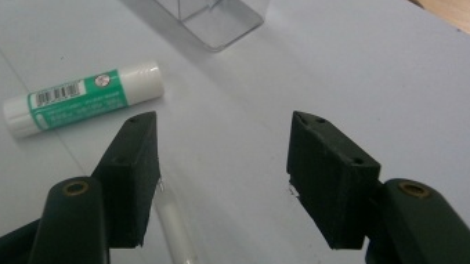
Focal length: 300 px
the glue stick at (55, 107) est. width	2.3 centimeters.
